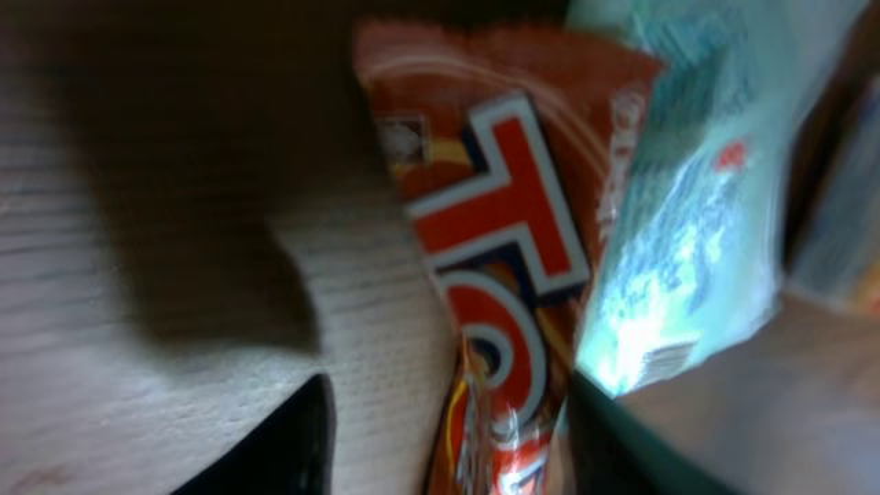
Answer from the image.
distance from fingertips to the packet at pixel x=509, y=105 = 63 mm
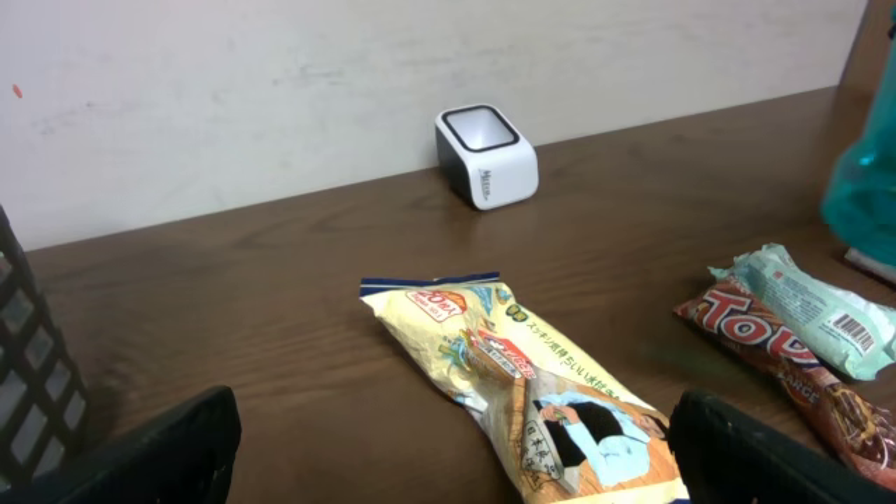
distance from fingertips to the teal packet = 329 mm
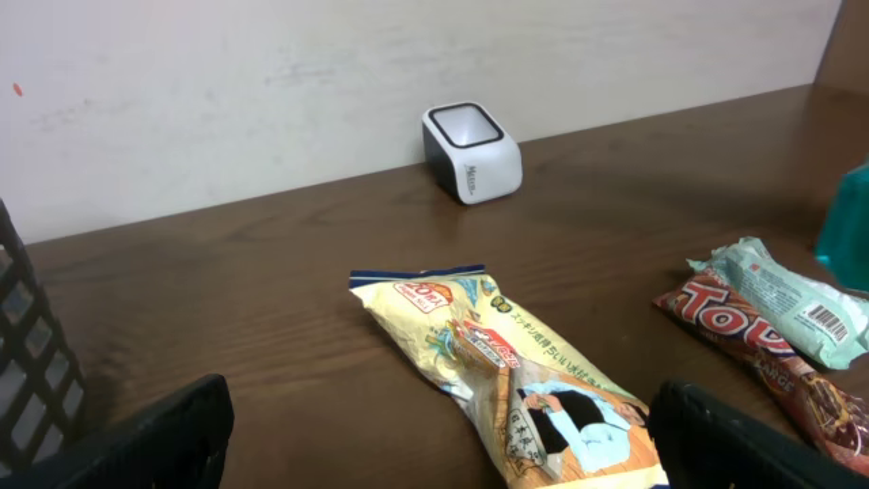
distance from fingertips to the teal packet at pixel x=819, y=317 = 327 mm
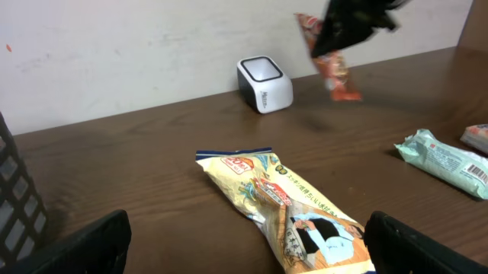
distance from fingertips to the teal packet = 333 mm
